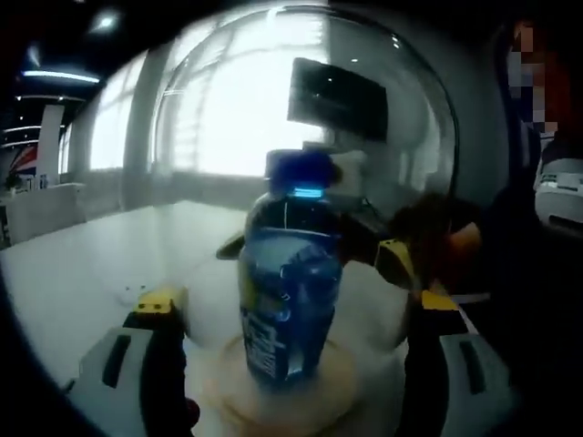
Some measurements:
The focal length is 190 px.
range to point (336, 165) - 22.2 cm
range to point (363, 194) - 22.1 cm
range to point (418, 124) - 97.8 cm
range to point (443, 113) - 90.0 cm
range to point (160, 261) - 36.0 cm
